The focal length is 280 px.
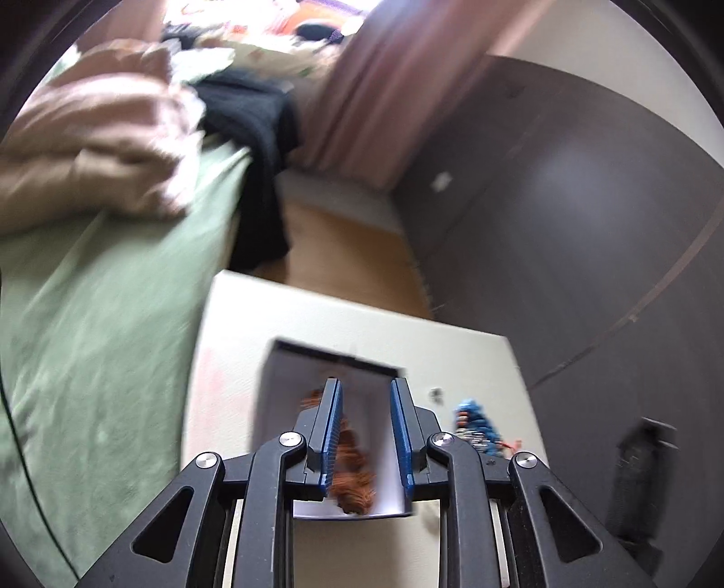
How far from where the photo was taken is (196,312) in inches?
9.09

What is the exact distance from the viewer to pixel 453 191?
1123 mm

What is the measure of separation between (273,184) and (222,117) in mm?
236

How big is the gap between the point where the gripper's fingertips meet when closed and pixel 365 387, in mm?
92

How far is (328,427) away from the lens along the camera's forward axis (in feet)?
0.288

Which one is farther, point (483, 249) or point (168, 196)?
point (483, 249)

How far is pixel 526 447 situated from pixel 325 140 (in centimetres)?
149.2

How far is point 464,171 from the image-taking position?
1070 millimetres

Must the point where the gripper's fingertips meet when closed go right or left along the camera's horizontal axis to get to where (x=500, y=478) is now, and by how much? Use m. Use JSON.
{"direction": "right", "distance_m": 0.039}

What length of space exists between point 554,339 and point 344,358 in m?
0.695

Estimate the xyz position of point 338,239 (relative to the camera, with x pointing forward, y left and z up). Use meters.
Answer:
(1.143, 0.110, 0.315)

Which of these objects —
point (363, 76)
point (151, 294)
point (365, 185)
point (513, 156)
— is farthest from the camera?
point (365, 185)

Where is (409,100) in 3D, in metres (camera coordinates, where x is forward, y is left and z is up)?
(1.104, -0.232, 1.094)

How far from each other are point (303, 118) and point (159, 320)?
1353 mm

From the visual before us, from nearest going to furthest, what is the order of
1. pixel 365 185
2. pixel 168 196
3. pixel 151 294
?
pixel 151 294, pixel 168 196, pixel 365 185

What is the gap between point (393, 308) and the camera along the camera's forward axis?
1038 millimetres

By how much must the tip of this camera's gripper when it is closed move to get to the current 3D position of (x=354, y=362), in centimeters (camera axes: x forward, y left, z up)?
(6.5, 0.6, 0.1)

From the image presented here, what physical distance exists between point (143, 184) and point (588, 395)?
36.55 inches

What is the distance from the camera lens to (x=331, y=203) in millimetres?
1300

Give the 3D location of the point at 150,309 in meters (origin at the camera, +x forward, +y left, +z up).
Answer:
(0.193, 0.188, 0.004)

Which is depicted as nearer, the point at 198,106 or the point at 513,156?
the point at 198,106

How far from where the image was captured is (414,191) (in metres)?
1.400

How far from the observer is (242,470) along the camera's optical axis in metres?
0.067

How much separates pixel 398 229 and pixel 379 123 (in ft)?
1.976

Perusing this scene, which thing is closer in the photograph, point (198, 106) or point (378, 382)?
point (378, 382)

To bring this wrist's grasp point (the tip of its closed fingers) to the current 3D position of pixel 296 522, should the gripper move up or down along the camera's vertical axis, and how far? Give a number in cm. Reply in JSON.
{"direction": "down", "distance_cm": 11.4}

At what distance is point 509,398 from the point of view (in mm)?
345
